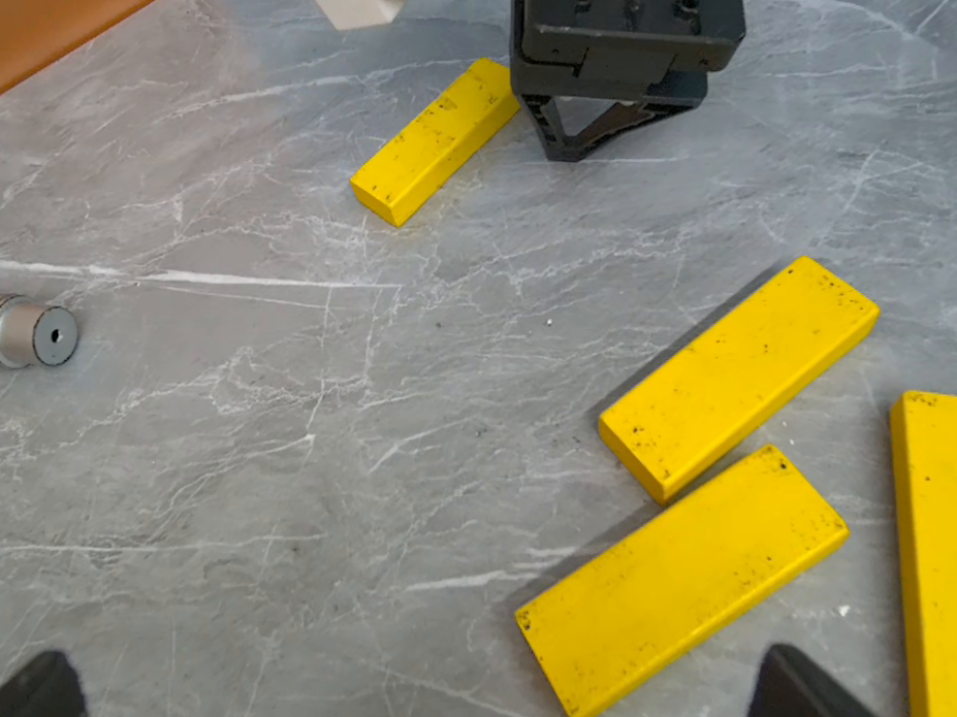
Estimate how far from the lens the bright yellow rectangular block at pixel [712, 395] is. I'd estimate 0.220 metres.
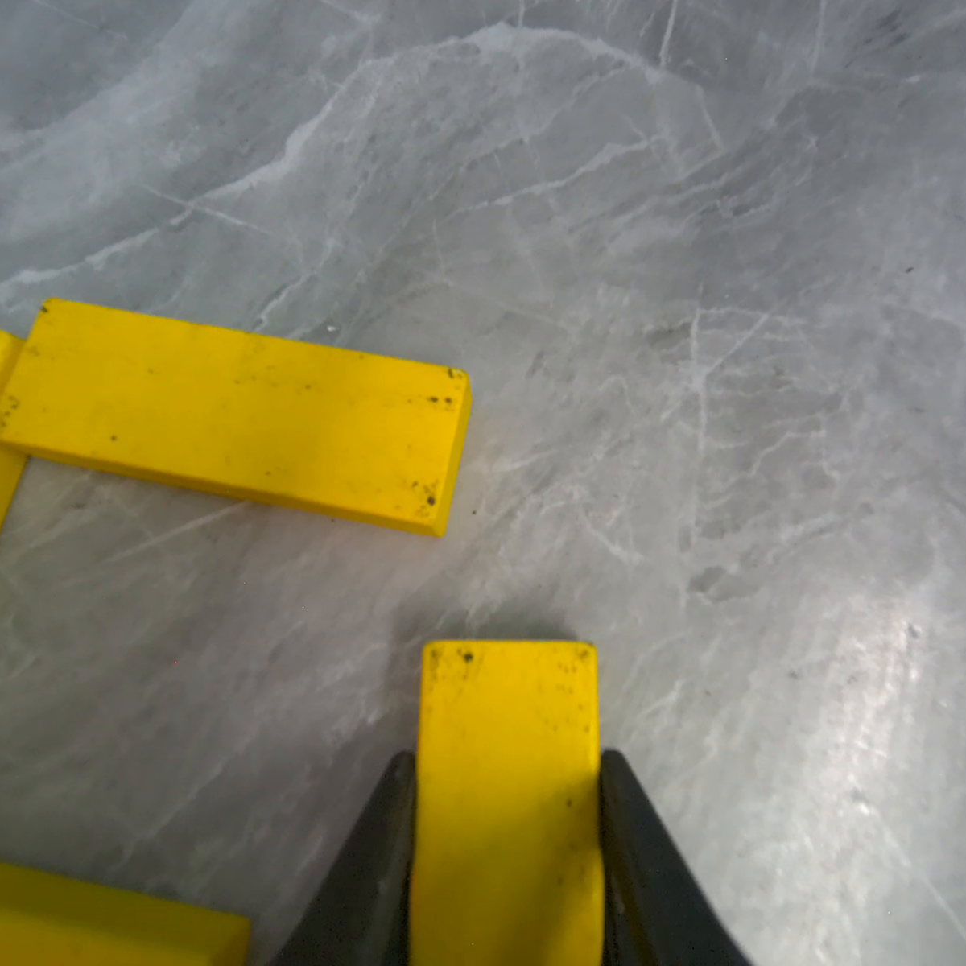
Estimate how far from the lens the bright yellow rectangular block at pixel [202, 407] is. I'd estimate 0.105 metres.
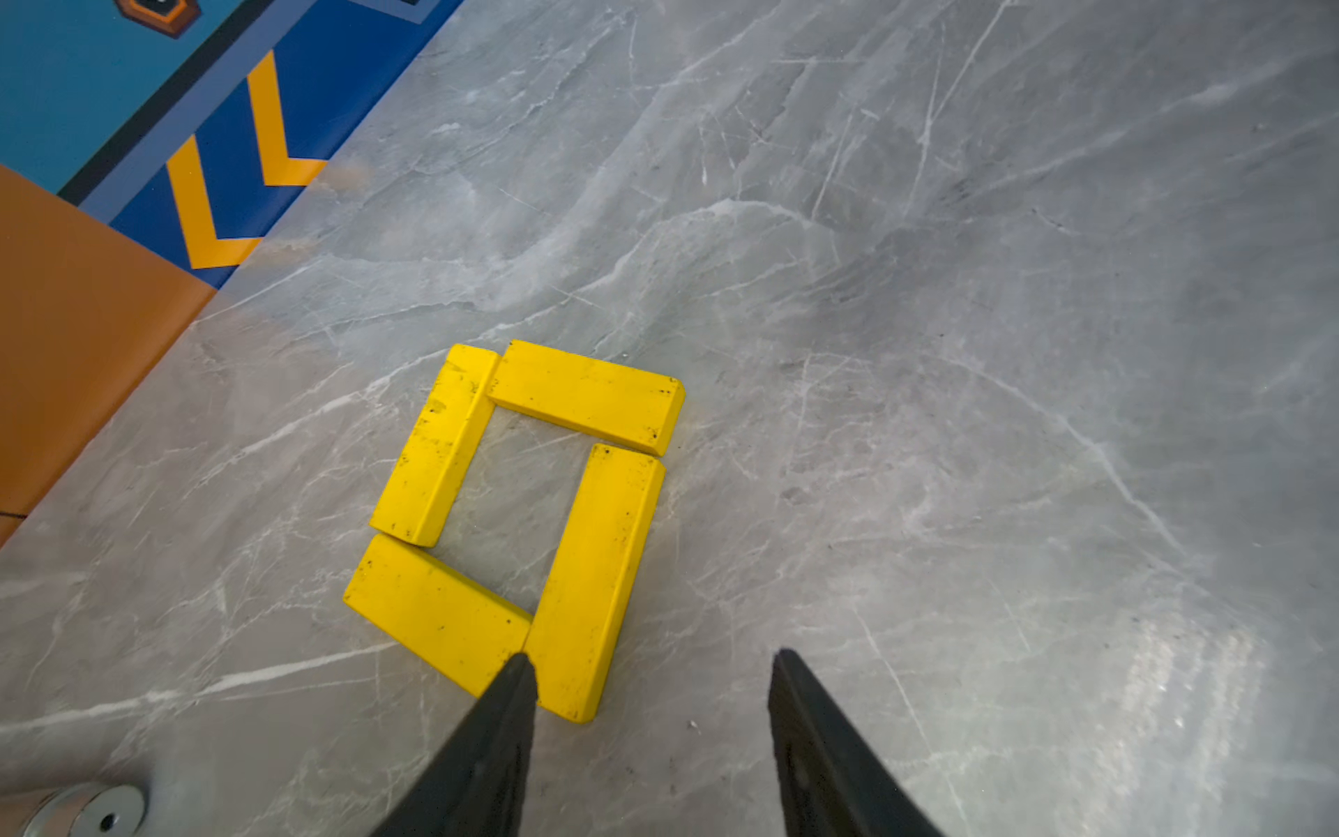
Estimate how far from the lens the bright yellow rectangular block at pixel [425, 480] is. I'd estimate 0.214 metres.
